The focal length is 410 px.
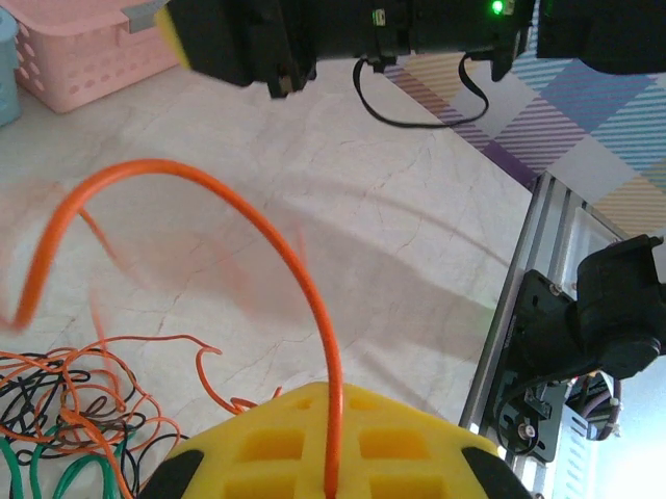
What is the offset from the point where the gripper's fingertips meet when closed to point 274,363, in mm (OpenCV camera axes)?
(-40, 48, 210)

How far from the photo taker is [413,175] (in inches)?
18.69

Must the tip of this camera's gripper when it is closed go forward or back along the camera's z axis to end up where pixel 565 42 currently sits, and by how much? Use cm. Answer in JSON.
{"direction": "forward", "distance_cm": 7.8}

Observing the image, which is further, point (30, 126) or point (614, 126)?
point (614, 126)

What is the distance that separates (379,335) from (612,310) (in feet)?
0.578

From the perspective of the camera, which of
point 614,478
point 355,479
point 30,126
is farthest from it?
point 614,478

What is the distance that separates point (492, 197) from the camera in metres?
0.517

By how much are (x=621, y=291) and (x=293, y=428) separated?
32.1 centimetres

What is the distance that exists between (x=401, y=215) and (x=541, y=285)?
0.180 m

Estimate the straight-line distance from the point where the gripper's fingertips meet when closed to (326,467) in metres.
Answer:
0.035

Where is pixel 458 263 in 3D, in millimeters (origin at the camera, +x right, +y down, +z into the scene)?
(139, 13, 432)

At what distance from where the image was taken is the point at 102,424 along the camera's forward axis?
24.2 cm

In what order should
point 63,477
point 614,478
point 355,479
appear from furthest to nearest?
point 614,478 → point 63,477 → point 355,479

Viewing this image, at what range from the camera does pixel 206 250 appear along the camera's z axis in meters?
0.326

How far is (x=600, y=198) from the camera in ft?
1.940

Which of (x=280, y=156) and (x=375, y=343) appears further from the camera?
(x=280, y=156)

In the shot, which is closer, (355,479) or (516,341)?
(355,479)

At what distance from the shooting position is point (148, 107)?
37.2 centimetres

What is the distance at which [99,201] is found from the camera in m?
0.310

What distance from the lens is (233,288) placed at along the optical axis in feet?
1.047

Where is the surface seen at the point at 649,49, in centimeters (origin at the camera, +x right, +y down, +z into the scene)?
(12.7, -7.9, 16.0)

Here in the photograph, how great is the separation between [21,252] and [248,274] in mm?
154

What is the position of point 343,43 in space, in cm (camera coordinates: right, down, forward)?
(0.9, -10.8, 21.2)

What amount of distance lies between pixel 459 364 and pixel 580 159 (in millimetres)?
390

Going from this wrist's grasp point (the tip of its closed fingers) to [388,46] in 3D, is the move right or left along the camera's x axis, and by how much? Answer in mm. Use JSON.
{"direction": "right", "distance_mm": 31}

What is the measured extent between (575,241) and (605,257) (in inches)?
9.31

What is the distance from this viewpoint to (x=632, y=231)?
0.599 metres
